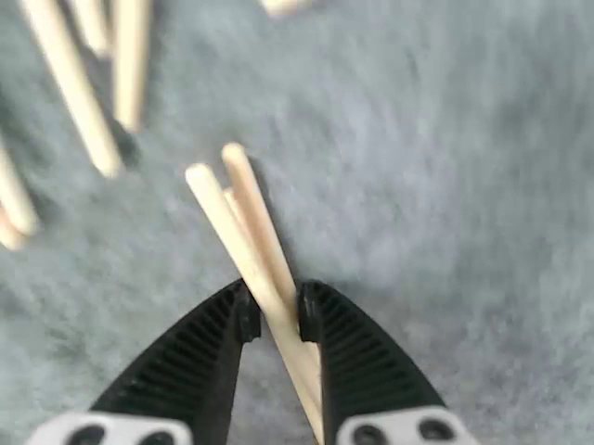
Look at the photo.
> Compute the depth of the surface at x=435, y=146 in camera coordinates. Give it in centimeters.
11.7 cm
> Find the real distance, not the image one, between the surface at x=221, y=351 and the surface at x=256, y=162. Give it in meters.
0.052 m
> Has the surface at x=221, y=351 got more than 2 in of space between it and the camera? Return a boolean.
True
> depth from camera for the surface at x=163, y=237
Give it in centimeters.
12.7 cm
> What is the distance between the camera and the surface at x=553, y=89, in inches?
4.4 in
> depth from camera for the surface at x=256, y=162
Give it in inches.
4.7 in
